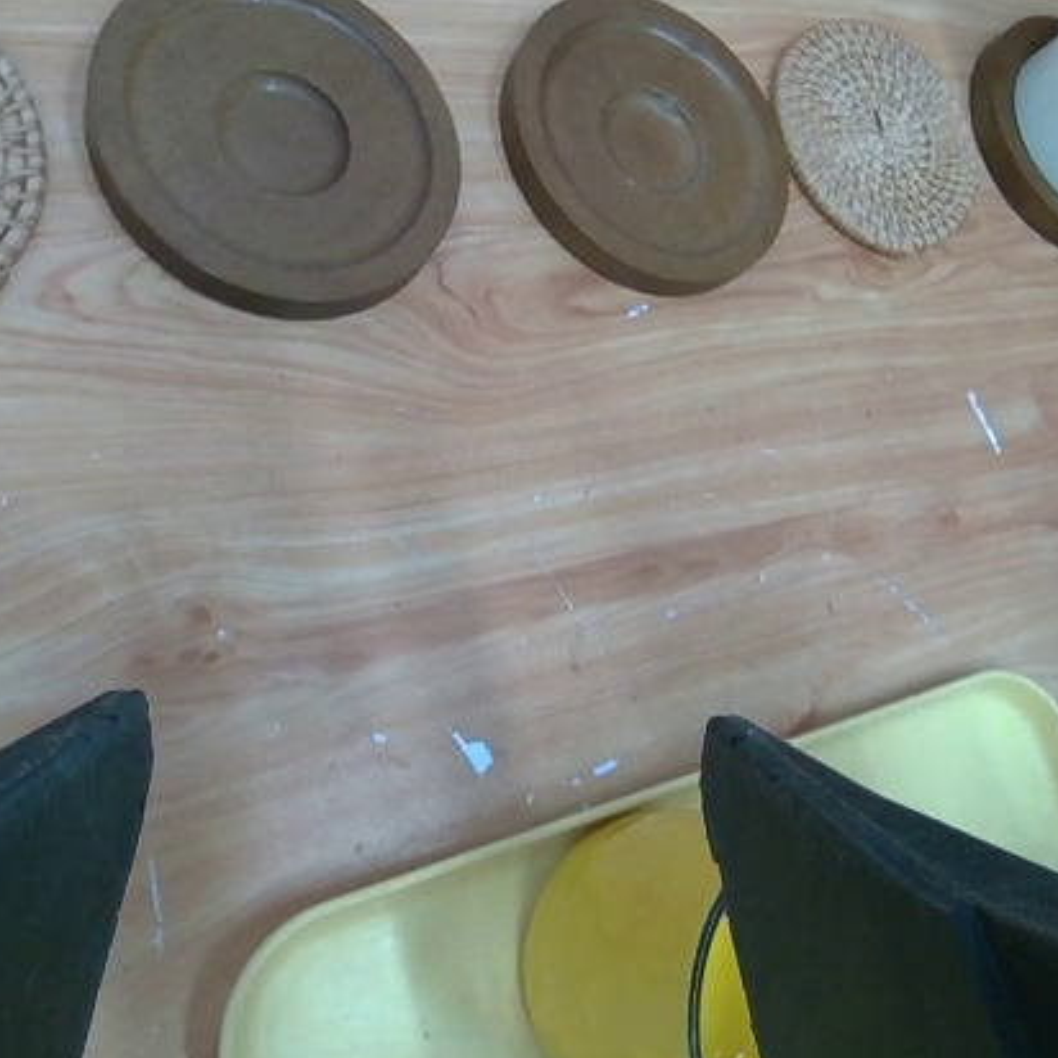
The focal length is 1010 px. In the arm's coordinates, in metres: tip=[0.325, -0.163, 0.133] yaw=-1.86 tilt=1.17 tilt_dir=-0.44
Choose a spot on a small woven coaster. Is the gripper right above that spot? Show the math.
Small woven coaster: at (869, 116)
Going straight down, the gripper lands at: (263, 788)
Offset right in the picture ~ 0.214 m
Offset up in the picture ~ 0.268 m
Picture right, in the arm's axes = (cos(yaw), sin(yaw)) = (cos(-1.86), sin(-1.86)) = (-0.285, -0.958)
Picture up, in the arm's axes = (-sin(yaw), cos(yaw)) = (0.958, -0.285)
Move = offset right * picture right + offset up * picture up = 0.214 * (-0.285, -0.958) + 0.268 * (0.958, -0.285) = (0.196, -0.281) m
New position = tip + move = (0.325, -0.163) + (0.196, -0.281) = (0.521, -0.444) m
Distance to move = sqrt(0.196**2 + (-0.281)**2) = 0.343 m
Lined up (within 0.02 m)? 0.343 >= 0.02, so no
